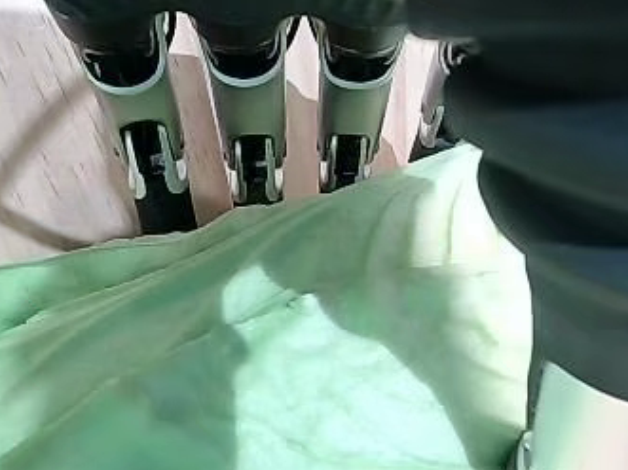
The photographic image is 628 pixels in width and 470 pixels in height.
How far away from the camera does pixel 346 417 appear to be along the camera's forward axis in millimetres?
102

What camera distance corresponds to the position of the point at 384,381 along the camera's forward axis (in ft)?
0.349

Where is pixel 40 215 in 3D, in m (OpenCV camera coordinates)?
(-0.064, -0.004, 0.141)

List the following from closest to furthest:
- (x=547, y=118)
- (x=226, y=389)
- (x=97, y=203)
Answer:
(x=547, y=118)
(x=226, y=389)
(x=97, y=203)

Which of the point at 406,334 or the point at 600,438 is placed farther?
the point at 406,334

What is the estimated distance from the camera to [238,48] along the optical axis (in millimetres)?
120

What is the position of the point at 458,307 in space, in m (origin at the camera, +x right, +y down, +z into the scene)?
(0.028, 0.015, 0.117)

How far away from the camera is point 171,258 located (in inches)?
4.93

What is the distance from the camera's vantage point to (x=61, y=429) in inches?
3.72

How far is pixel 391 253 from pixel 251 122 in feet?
0.140

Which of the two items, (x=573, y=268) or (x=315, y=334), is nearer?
(x=573, y=268)

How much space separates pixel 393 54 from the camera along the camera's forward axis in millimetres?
127

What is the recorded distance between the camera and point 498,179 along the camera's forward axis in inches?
2.60

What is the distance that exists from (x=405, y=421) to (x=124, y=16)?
0.079 metres

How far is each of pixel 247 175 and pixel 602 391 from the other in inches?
3.83

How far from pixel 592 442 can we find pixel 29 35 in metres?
0.132

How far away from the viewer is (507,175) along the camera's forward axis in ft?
0.212

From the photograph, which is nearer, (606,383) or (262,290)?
(606,383)

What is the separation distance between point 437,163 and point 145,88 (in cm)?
6.2

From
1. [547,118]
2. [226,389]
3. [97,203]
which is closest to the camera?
[547,118]

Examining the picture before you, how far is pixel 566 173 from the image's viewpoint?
0.184ft

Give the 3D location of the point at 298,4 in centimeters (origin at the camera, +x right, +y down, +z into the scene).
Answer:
(-0.2, -2.8, 8.1)

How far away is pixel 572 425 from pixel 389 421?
0.037 metres
